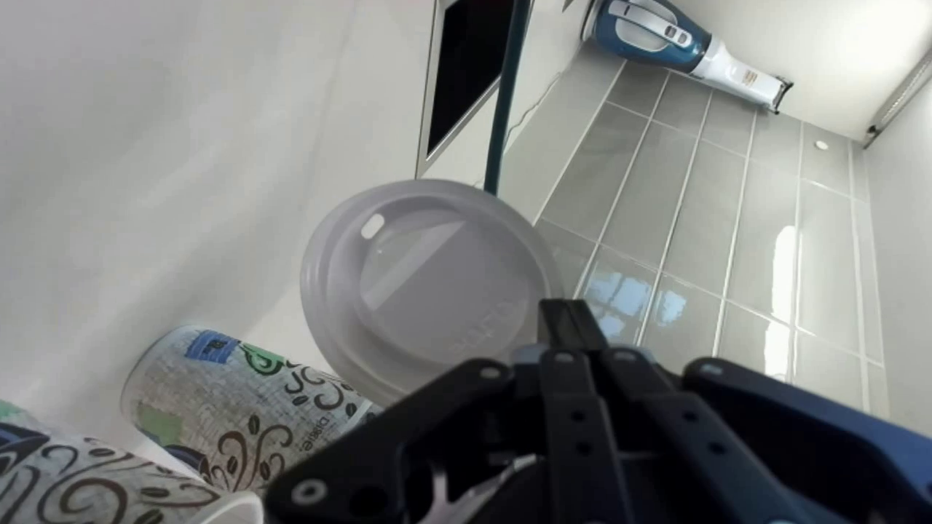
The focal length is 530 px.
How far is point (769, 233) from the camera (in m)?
0.892
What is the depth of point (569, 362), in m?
0.125
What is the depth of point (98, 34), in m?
0.178
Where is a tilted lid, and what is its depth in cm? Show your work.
Location: (433, 291)
Edge pixels: (307, 324), (539, 235)
Size in the image = sqrt((539 - 307)^2 + (324 - 235)^2) = 248 px
True size ≈ 8.8 cm
Distance from the camera = focal length * true size / size in the image = 530 * 8.8 / 248 = 18.8 cm
